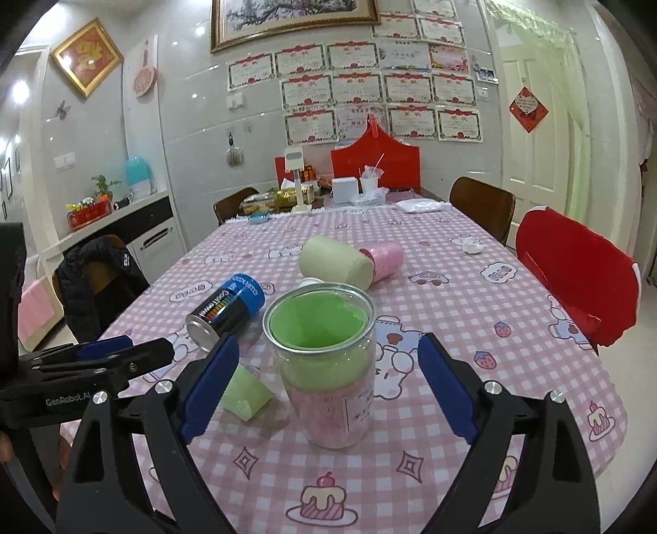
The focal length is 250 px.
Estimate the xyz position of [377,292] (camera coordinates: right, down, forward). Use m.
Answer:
(0.080, 0.038, 0.393)

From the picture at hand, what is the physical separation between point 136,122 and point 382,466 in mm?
1987

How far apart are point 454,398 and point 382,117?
53.56 inches

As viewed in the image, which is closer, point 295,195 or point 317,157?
point 295,195

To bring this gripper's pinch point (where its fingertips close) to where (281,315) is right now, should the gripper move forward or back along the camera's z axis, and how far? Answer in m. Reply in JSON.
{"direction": "forward", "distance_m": 0.029}

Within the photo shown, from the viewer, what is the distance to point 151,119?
1123 mm

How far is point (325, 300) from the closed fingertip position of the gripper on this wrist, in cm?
4.5

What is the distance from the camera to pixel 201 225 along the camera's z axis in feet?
4.88

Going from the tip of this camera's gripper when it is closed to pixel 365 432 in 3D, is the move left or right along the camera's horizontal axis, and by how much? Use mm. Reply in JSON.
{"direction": "right", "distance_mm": 34}

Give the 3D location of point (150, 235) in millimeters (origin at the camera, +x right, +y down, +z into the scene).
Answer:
(-1030, -188, 1210)

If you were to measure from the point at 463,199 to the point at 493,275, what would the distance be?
0.65 metres

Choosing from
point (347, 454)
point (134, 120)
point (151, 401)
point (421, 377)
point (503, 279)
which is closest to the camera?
point (151, 401)

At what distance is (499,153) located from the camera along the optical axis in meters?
1.12

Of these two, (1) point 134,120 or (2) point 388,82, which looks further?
(1) point 134,120

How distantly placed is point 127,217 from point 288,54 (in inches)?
48.25

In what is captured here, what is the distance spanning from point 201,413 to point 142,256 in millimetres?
1459

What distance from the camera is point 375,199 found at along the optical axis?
0.83 m

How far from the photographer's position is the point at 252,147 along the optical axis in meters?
1.25

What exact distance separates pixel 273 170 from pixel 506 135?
139.7 cm

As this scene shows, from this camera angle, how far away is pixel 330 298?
172 mm

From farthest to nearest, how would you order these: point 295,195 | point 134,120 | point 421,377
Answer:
point 134,120 → point 295,195 → point 421,377

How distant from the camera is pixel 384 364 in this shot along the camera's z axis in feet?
0.87

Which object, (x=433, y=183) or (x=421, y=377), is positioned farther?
(x=433, y=183)

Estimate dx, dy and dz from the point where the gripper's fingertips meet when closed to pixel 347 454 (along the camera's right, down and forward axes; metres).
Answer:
(0.016, 0.123, 0.045)

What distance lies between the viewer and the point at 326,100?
1.11m

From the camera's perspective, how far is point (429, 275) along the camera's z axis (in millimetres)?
416

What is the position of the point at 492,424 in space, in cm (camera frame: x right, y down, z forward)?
(5.0, 4.7, 5.3)
